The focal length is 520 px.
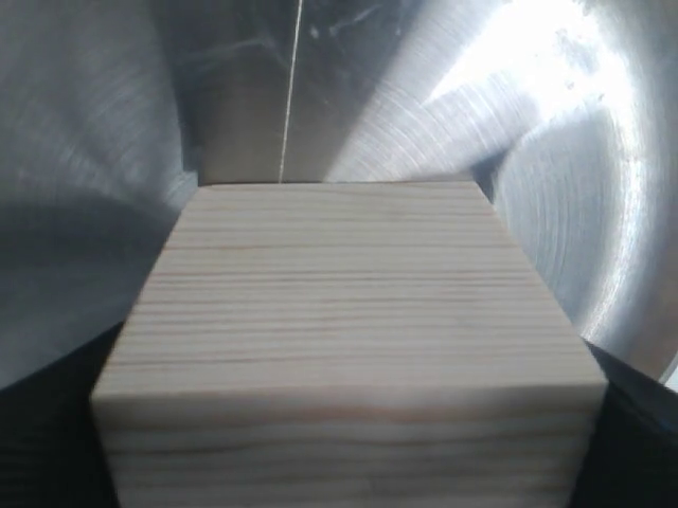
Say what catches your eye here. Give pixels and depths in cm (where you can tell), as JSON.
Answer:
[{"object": "plate", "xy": [96, 159], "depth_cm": 13.7}, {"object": "cube", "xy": [350, 319]}]

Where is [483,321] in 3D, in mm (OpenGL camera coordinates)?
(24, -14, -85)

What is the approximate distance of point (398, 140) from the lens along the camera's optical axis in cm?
13.9

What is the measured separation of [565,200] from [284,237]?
0.286 ft

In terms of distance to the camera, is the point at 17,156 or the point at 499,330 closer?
the point at 499,330

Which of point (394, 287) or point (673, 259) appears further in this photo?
point (673, 259)

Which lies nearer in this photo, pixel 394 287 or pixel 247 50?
pixel 394 287

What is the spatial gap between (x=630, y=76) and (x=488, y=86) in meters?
0.034

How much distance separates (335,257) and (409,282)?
0.016m

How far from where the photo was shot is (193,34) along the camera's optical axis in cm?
12.4

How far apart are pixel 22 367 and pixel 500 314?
0.504ft

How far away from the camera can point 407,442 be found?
0.076 meters

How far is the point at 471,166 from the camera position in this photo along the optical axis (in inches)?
5.62

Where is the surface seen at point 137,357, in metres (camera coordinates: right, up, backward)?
(-0.029, -0.018, -0.076)

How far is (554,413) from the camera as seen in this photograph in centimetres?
7.5

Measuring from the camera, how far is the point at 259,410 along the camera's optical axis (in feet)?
0.236

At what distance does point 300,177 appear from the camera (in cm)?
14.4

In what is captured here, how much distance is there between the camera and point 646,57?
0.125 meters
